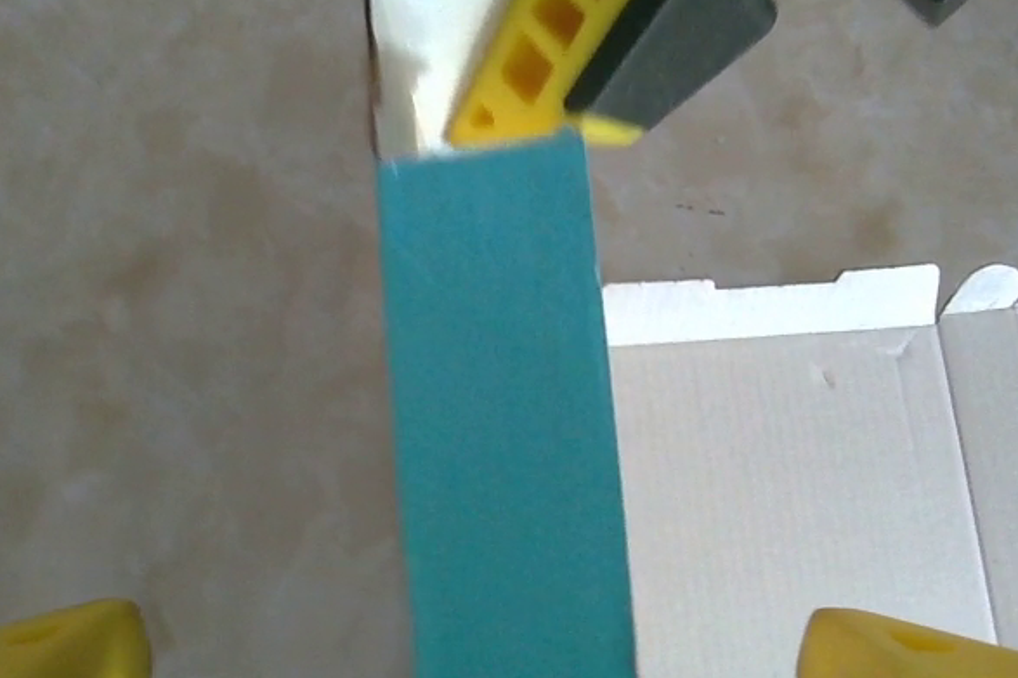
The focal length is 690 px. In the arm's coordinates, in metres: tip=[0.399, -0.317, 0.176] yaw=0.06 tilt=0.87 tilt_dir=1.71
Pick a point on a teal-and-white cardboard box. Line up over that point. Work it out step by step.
Teal-and-white cardboard box: at (822, 448)
Going straight down, the gripper lands at: (473, 641)
Gap right in the image ≈ 0.119 m
Gap up in the image ≈ 0.078 m
Image right, in the arm's axes = (cos(yaw), sin(yaw)) = (cos(0.06), sin(0.06)) = (0.998, 0.060)
Image up, in the arm's axes = (-sin(yaw), cos(yaw)) = (-0.060, 0.998)
Move = gap right · image right + gap up · image up = 0.119 · (0.998, 0.060) + 0.078 · (-0.060, 0.998) = (0.114, 0.085) m
New position = tip + move = (0.399, -0.317) + (0.114, 0.085) = (0.513, -0.232) m
Distance to move = √(0.114² + 0.085²) = 0.142 m
Lined up already (within 0.02 m)? 0.142 ≥ 0.02, so no
